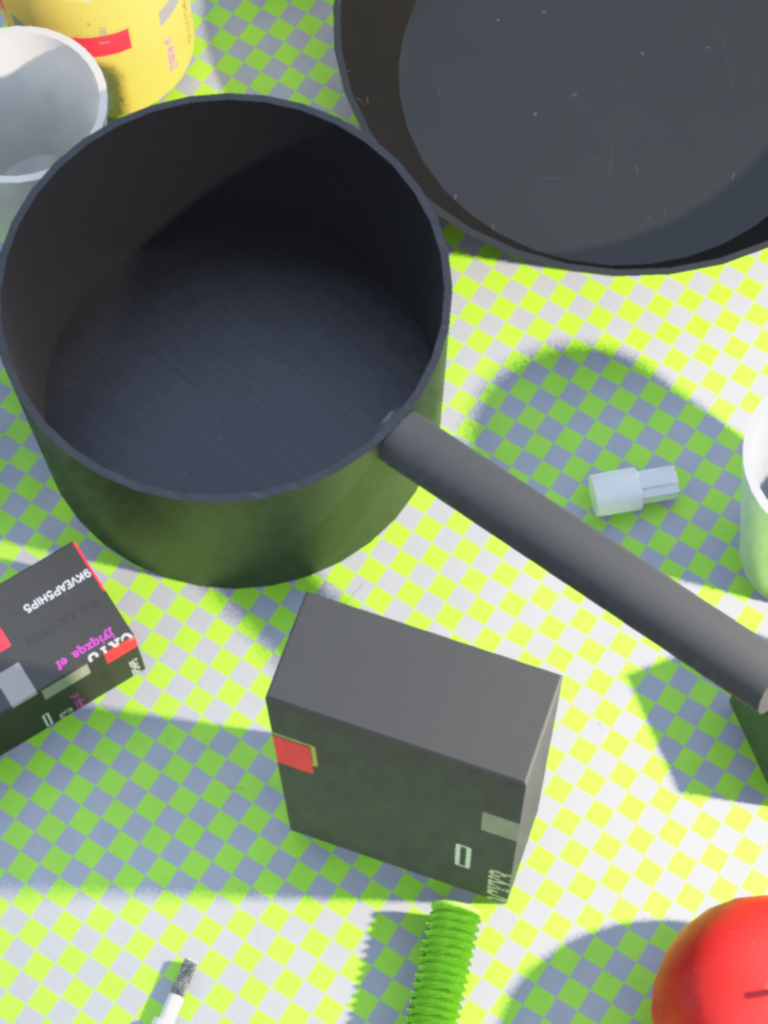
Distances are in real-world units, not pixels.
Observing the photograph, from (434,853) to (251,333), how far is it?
24.1 cm

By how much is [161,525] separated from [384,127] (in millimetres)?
210

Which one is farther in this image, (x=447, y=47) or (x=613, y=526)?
(x=447, y=47)

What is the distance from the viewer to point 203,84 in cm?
100.6

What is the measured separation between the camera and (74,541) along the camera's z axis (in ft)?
3.041

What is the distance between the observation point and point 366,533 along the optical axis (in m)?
0.912

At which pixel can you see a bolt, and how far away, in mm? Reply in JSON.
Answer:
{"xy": [177, 993], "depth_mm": 852}

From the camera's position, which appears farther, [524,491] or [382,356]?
[382,356]

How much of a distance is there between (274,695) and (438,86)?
367 millimetres

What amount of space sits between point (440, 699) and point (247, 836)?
18.0 centimetres

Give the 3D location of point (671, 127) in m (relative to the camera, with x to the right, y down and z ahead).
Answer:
(0.122, -0.163, 0.991)

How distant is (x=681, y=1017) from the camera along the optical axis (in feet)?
2.606

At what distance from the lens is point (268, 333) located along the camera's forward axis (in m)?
0.956

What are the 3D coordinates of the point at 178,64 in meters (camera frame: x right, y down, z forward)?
(-0.087, -0.190, 0.991)

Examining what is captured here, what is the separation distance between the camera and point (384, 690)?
72.8 centimetres

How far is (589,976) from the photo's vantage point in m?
0.859

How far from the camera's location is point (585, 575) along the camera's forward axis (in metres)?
0.803

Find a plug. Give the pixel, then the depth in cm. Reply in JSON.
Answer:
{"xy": [631, 489], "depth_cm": 91.7}

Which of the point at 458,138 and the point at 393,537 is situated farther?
the point at 458,138
